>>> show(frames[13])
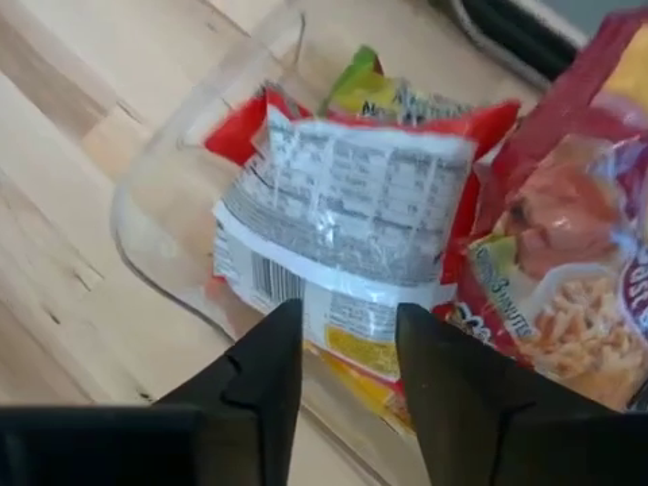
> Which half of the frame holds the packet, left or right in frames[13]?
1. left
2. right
2.
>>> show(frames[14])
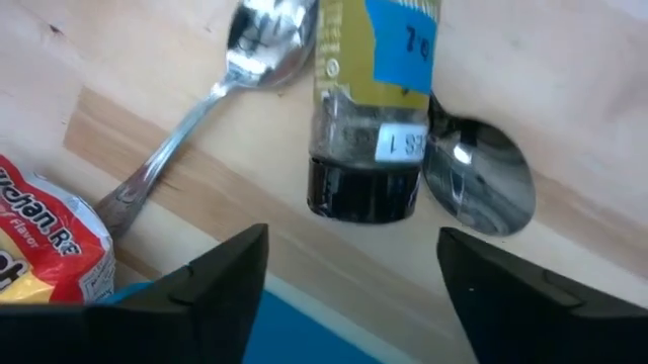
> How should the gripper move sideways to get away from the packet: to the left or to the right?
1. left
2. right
2.
